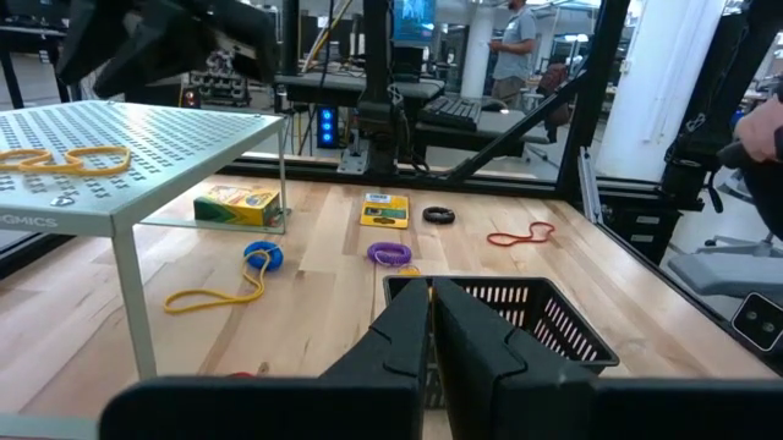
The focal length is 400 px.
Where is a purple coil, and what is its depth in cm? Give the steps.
Pixel: (389, 254)
Edge pixels: (367, 251), (411, 256)
Size in pixels = sqrt((411 - 367)^2 + (256 - 251)^2) = 44 px
Real size ≈ 5.5 cm
Distance = focal length * real size / size in pixels = 400 * 5.5 / 44 = 50.0 cm
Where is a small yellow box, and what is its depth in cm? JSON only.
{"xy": [233, 205], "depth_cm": 54.4}
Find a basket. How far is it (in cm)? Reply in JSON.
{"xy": [529, 301], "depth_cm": 37.3}
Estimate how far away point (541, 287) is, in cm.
36.4
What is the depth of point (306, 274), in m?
0.447
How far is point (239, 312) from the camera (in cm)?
37.3
